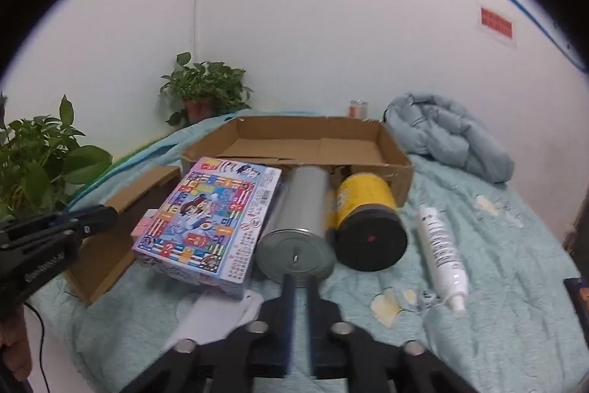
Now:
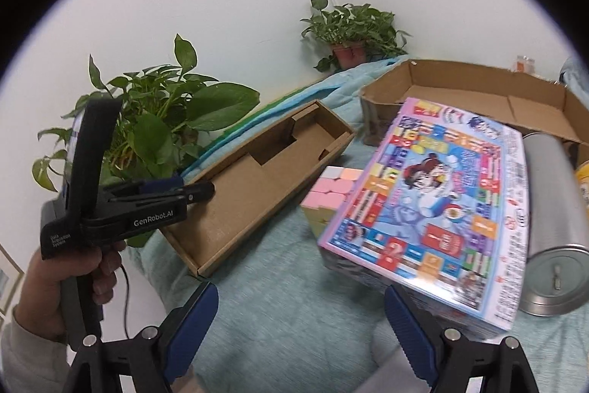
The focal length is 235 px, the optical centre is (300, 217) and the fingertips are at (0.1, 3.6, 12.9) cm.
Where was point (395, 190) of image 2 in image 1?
[174, 217]
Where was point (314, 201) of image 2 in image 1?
[137, 231]
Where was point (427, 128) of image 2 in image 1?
[205, 178]
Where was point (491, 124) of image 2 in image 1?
[256, 168]
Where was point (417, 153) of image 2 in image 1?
[192, 195]
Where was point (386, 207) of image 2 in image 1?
[167, 227]
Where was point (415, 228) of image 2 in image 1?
[181, 236]
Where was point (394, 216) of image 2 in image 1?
[171, 230]
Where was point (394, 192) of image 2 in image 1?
[173, 218]
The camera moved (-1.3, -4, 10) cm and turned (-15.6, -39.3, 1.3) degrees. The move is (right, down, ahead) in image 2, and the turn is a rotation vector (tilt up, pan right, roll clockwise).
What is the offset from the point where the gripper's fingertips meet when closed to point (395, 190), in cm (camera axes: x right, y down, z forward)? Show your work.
Same point in image 1: (174, 217)
Lens distortion: too large to triangulate
Depth by eye ≈ 13.4 cm
Right of the camera ≈ 5.8 cm
Down from the camera ≈ -1.6 cm
Offset = (right, down, depth) - fingertips = (5.8, -1.6, 13.4) - (0.1, 3.6, 12.9) = (5.7, -5.2, 0.5) cm
If I closed now, would that point be between the fingertips? no
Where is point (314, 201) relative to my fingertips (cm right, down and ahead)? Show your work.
Same point in image 1: (137, 231)
Lens distortion: too large to triangulate
Depth by eye ≈ 19.6 cm
Right of the camera = (x - centre x) × depth / focal length = (314 - 300) × 19.6 / 235 = 1.2 cm
Down from the camera = (y - centre y) × depth / focal length = (201 - 217) × 19.6 / 235 = -1.3 cm
Offset = (right, down, depth) - fingertips = (1.2, -1.3, 19.6) - (0.1, 3.6, 12.9) = (1.1, -4.9, 6.7) cm
If I closed now, would that point be between the fingertips? no
